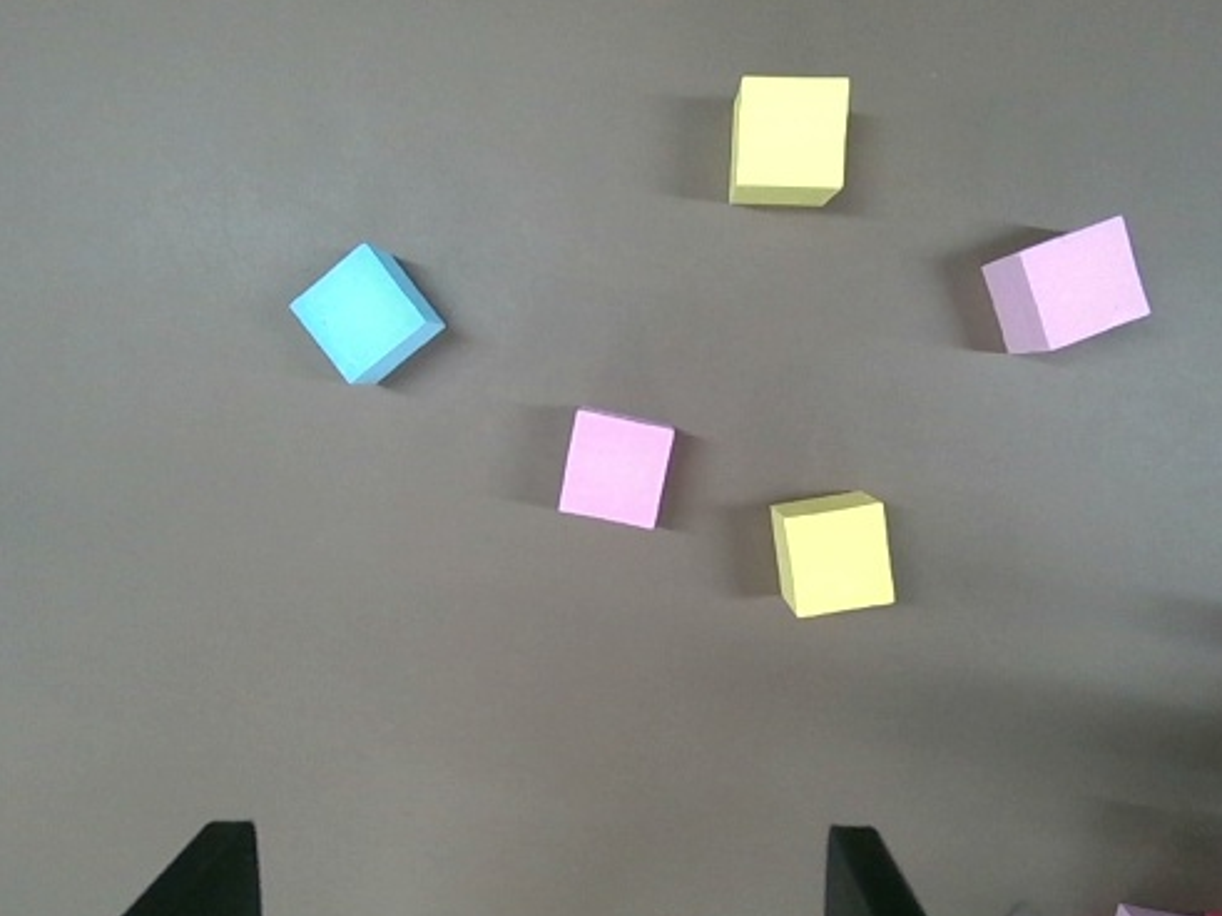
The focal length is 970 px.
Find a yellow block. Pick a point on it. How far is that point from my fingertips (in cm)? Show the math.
Where the fingertips would meet: at (541, 880), depth ≈ 16.4 cm
Yellow block: at (834, 568), depth ≈ 58.4 cm
Forward = object depth − fingertip depth = 58.4 − 16.4 = 42.0 cm
Right of the fingertips ≈ 15.1 cm
Down from the fingertips ≈ -3.0 cm
Straight-line distance = √(forward² + right² + down²) = √(42.0² + 15.1² + (-3.0)²) = 44.7 cm
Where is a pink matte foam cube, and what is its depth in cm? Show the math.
Location: (1068, 287)
Edge pixels: (1050, 239), (1084, 338)
Apparent span = √((1084 − 1050)² + (338 − 239)²) = 105 px
Physical span ≈ 6.0 cm
Depth = focal length × physical span ÷ apparent span = 970 × 6.0 ÷ 105 = 55.4 cm
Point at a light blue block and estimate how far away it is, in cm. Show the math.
Location: (364, 312)
Edge pixels: (331, 270), (403, 360)
Apparent span = √((403 − 331)² + (360 − 270)²) = 115 px
Physical span ≈ 6.6 cm
Depth = focal length × physical span ÷ apparent span = 970 × 6.6 ÷ 115 = 55.7 cm
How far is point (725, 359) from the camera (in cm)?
62.9
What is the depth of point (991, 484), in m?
0.633
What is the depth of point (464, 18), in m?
0.604
